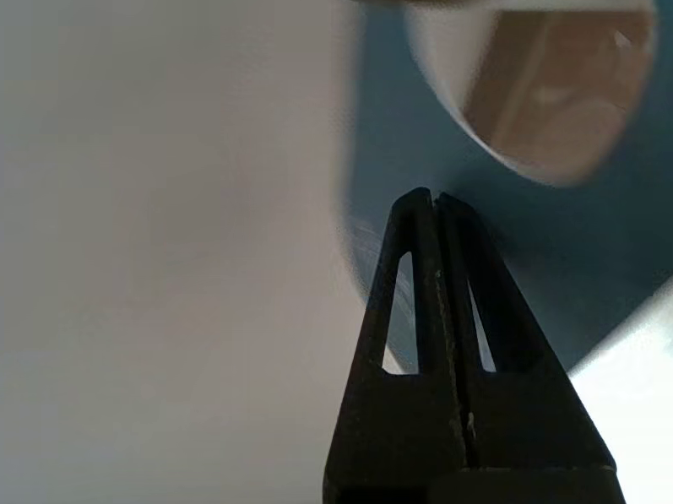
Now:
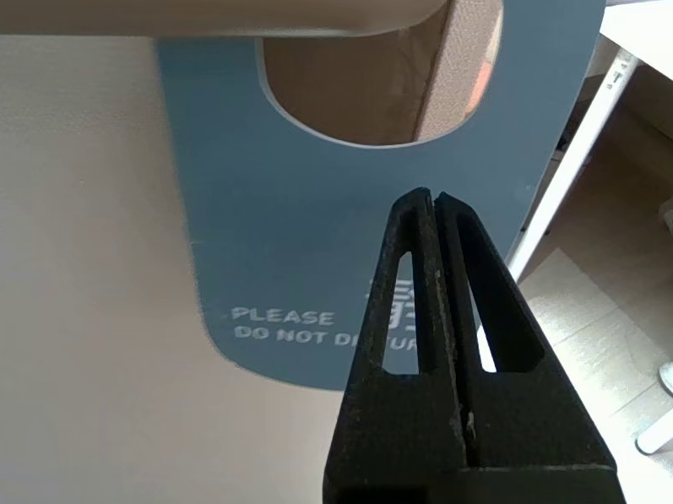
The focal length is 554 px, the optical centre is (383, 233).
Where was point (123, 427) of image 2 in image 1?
[302, 348]
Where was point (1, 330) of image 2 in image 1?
[244, 261]
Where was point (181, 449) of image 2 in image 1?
[338, 368]
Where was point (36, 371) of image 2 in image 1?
[256, 297]
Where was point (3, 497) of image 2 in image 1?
[189, 404]
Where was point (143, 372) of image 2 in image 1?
[338, 300]
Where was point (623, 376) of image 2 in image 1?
out of view
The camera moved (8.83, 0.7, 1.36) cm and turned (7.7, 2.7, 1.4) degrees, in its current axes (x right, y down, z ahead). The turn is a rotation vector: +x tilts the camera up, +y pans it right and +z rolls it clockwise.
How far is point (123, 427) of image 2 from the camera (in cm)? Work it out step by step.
Match in image 1: (302, 348)
Lens distortion: small
With the camera's turn undone = (302, 348) rotated by (-7.7, -2.7, -1.4) degrees = (275, 432)
Parallax in x = 275 - 123 = 152 px
Pixels from centre = 275 - 383 = -108 px
Depth = (focal length * move right - pixels from centre * move ahead) / parallax = (554 * 8.83 - (-108) * 1.36) / 152 = (4891.82 - (-146.88)) / 152 = 5038.7 / 152 = 33.1 cm
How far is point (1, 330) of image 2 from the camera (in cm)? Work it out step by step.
Match in image 1: (244, 261)
Lens distortion: small
With the camera's turn undone = (244, 261) rotated by (-7.7, -2.7, -1.4) degrees = (215, 341)
Parallax in x = 215 - 1 = 214 px
Pixels from centre = 215 - 383 = -168 px
Depth = (focal length * move right - pixels from centre * move ahead) / parallax = (554 * 8.83 - (-168) * 1.36) / 214 = (4891.82 - (-228.48)) / 214 = 5120.3 / 214 = 23.9 cm
